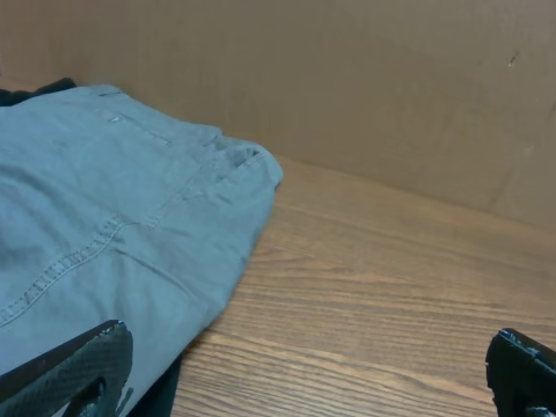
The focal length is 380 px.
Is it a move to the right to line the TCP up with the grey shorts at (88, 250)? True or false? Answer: False.
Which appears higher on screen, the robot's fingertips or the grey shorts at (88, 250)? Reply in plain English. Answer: In the photo, the grey shorts at (88, 250) appears higher than the robot's fingertips.
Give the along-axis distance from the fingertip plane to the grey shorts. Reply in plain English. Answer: 13.9 centimetres ahead.
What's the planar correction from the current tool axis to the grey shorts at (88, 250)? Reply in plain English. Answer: It's 14.8 centimetres left and 6.1 centimetres down.
